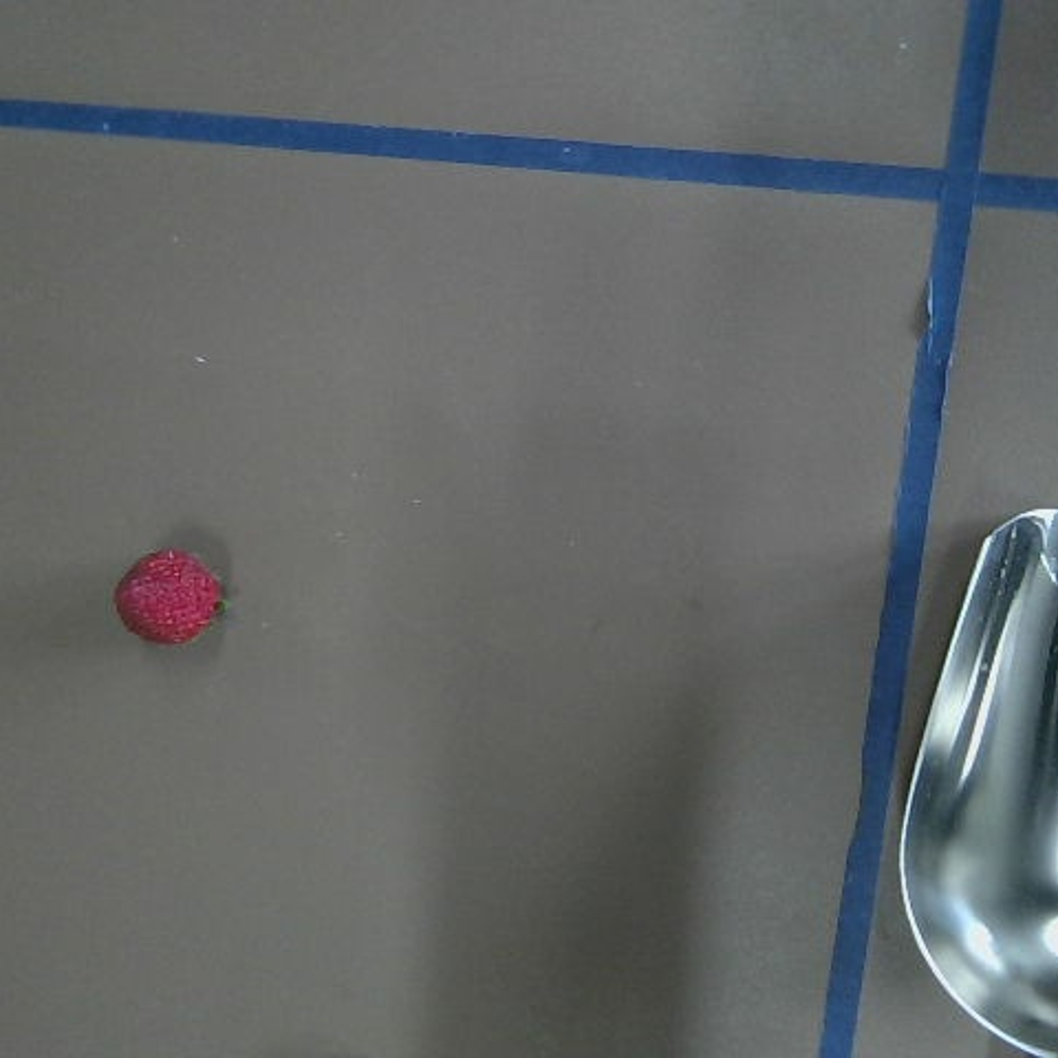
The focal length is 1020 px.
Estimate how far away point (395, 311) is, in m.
0.337
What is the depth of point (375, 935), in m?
0.340
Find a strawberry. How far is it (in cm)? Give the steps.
Location: (168, 596)
Edges: (133, 564), (200, 631)
Size in the image = sqrt((200 - 133)^2 + (631 - 564)^2) = 95 px
Actual size: about 3.0 cm
Distance from the camera = focal length * actual size / size in the image = 1020 * 3.0 / 95 = 32.2 cm
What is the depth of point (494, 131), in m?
0.331
